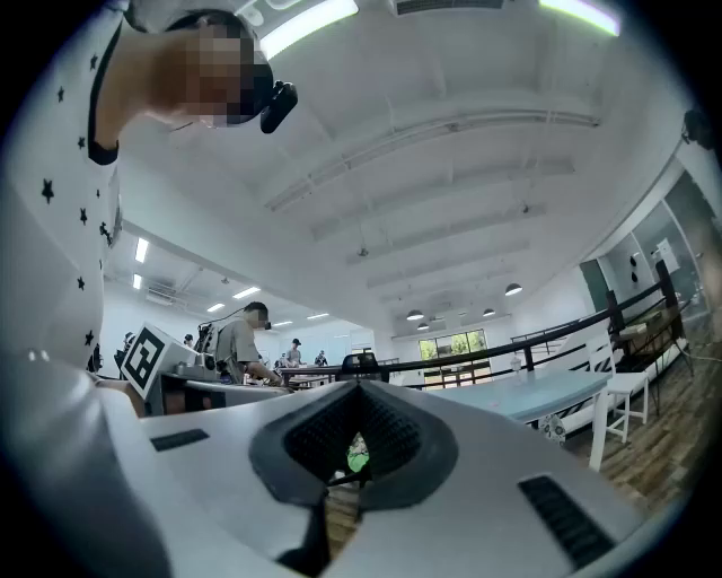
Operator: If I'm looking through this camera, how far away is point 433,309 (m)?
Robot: 6.677 meters
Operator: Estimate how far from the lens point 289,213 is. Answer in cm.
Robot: 277.4 centimeters
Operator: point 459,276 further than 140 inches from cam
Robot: yes
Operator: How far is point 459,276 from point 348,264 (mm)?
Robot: 4002 millimeters
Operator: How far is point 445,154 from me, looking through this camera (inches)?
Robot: 77.0 inches
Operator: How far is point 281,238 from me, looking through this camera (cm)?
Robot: 259.6 centimeters
